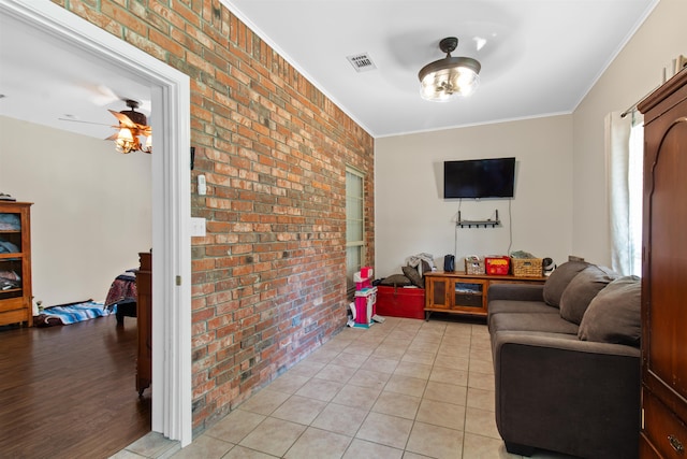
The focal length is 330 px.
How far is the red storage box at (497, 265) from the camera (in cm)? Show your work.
Opposite edges: (484, 265), (510, 265)
Actual size: about 31.9 cm
Apparent size = 510 - 484 = 26 px
Distance = focal length * actual size / apparent size = 330 * 31.9 / 26 = 404.9 cm
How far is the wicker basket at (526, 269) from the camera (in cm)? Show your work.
Opposite edges: (511, 267), (543, 268)
Actual size: about 37.1 cm
Apparent size = sqrt((543 - 511)^2 + (268 - 267)^2) = 32 px
Distance = focal length * actual size / apparent size = 330 * 37.1 / 32 = 382.6 cm
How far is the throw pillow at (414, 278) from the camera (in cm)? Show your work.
Opposite edges: (404, 266), (423, 287)
Actual size: about 38.6 cm
Apparent size = sqrt((423 - 404)^2 + (287 - 266)^2) = 28 px
Distance = focal length * actual size / apparent size = 330 * 38.6 / 28 = 454.9 cm
